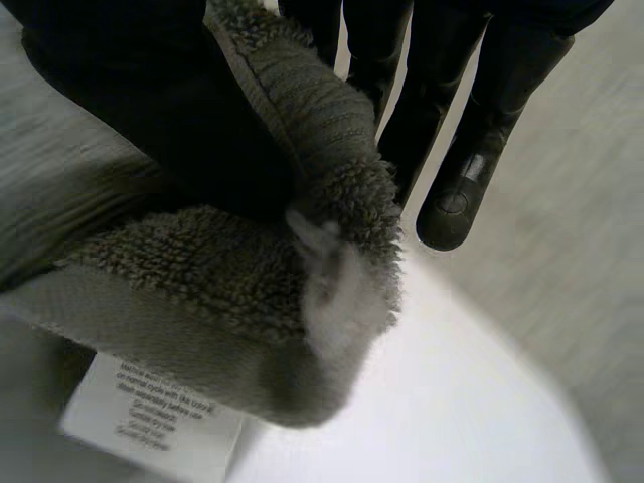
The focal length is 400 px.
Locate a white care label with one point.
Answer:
(152, 413)

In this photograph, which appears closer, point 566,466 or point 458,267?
point 566,466

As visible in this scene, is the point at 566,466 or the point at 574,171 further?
the point at 574,171

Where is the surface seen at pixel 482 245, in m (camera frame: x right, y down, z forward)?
(0.271, 0.011, 0.653)

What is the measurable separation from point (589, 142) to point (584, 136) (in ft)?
0.037

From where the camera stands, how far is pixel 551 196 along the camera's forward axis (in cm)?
60.6

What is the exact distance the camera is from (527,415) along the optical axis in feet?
1.578

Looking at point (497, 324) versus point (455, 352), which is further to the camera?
point (497, 324)

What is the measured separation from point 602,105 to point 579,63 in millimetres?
68

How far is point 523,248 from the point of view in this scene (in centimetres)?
63.3

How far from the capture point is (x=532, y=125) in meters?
0.596

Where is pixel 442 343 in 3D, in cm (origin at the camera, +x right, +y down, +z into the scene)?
(15.4, 13.1, 49.2)

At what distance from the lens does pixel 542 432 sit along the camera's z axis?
1.545ft

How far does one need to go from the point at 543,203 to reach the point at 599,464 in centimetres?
45.2

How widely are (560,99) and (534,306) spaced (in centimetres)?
32.3

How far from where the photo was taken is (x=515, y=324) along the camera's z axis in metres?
0.660

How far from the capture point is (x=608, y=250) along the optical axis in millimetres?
595

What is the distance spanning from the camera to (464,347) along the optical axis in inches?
20.62
